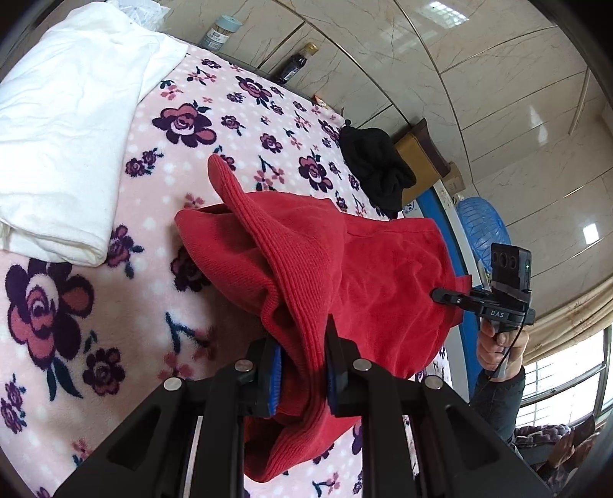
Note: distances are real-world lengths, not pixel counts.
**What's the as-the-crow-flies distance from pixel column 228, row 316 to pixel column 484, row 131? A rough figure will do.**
I'd say 1.27 metres.

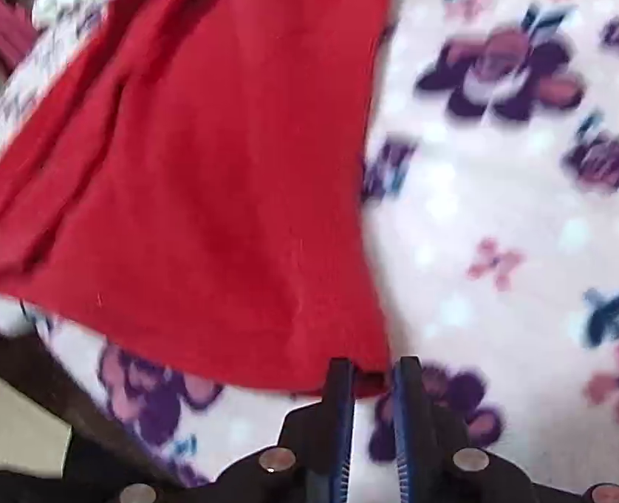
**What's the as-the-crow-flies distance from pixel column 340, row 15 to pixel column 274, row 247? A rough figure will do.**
I'd say 0.15 metres.

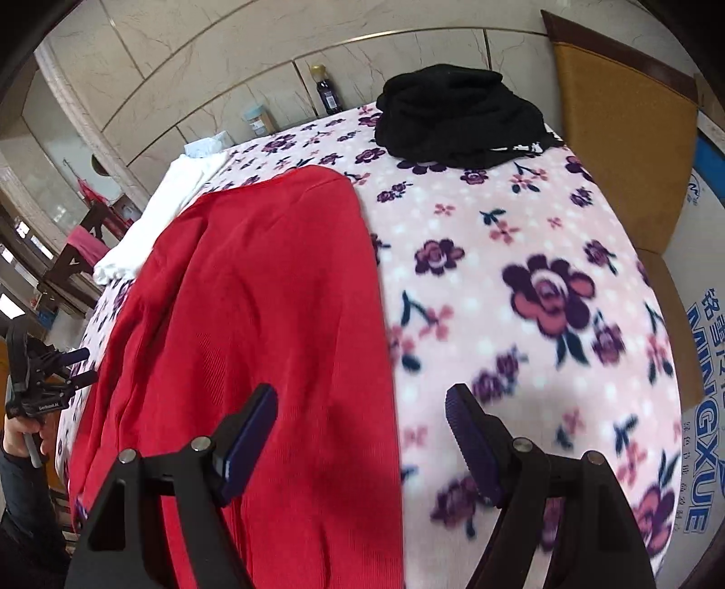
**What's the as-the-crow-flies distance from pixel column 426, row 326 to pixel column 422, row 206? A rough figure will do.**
I'd say 0.13 metres.

